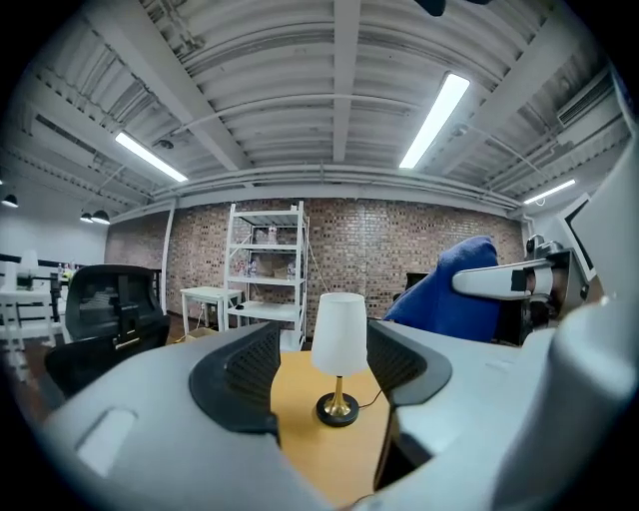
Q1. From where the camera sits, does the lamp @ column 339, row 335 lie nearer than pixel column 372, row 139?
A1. Yes

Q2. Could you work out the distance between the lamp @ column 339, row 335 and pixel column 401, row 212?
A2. 264 cm

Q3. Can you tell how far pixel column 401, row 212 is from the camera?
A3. 240 cm

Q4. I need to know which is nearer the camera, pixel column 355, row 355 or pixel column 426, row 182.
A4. Pixel column 355, row 355

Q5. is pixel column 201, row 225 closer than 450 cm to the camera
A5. Yes

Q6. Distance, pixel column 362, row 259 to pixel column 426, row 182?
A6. 167 cm

